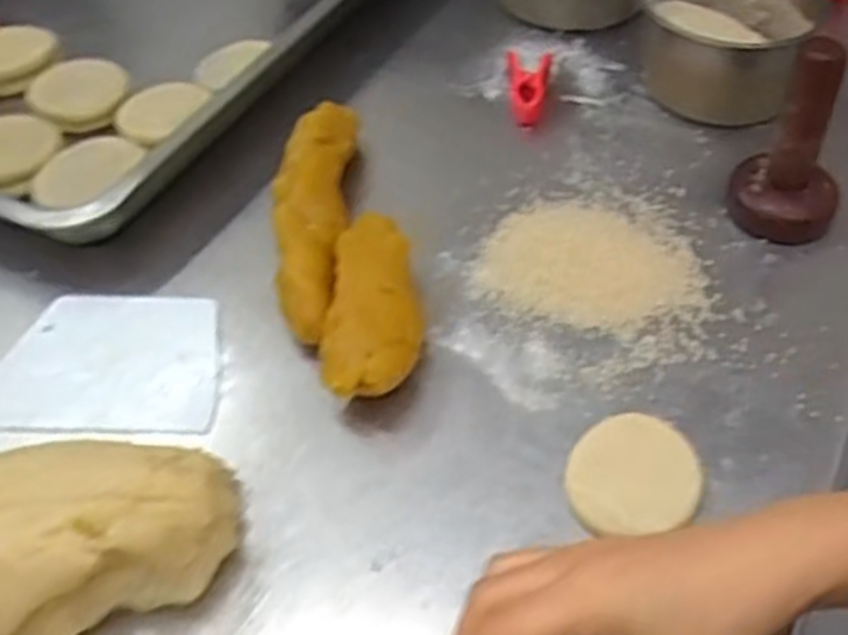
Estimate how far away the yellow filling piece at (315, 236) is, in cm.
55.3
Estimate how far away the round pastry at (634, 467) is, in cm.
45.0
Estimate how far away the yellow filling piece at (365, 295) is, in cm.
49.9
